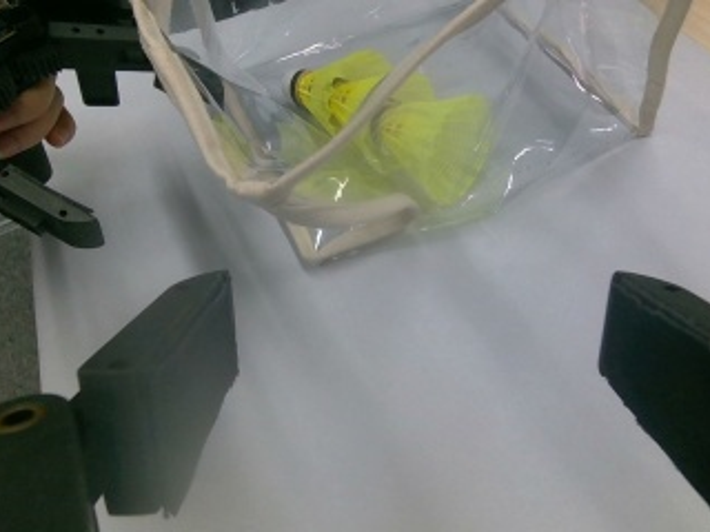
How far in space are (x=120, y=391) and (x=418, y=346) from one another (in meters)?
0.206

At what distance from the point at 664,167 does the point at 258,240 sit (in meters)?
0.264

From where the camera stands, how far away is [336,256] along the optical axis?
28.8cm

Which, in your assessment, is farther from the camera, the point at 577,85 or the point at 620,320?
the point at 577,85

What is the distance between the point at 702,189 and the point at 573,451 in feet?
0.616

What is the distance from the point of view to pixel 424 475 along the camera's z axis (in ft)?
0.734

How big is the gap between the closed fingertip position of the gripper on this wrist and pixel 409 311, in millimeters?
159

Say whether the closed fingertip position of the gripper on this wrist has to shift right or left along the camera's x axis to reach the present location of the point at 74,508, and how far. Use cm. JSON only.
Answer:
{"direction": "left", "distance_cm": 4.1}

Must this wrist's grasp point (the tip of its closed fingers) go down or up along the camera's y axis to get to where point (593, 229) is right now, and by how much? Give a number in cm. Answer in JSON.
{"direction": "up", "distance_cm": 2.8}

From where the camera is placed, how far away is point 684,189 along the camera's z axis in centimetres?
29.0

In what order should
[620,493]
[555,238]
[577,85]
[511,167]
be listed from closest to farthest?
[620,493] → [555,238] → [511,167] → [577,85]

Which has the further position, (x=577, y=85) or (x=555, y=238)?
(x=577, y=85)

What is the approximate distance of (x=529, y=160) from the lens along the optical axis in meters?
0.315

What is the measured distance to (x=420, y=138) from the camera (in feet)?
0.875

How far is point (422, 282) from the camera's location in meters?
0.277

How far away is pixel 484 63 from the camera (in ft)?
1.211

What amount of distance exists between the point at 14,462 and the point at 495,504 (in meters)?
0.207

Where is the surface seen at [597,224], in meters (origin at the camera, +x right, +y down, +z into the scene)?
(0.146, -0.025, 0.284)

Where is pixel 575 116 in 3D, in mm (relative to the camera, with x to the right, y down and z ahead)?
(154, -105, 329)

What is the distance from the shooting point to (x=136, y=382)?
63 mm

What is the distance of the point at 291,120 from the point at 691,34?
13.48 inches

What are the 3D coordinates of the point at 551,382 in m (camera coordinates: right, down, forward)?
(0.099, 0.059, 0.240)

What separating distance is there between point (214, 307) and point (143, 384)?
0.080ft

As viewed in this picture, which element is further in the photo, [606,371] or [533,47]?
[533,47]

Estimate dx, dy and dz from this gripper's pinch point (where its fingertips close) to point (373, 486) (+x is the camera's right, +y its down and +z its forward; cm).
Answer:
(-0.4, 9.7, 11.3)

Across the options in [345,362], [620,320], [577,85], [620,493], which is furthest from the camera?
[577,85]

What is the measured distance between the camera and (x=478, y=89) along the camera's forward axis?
1.164ft
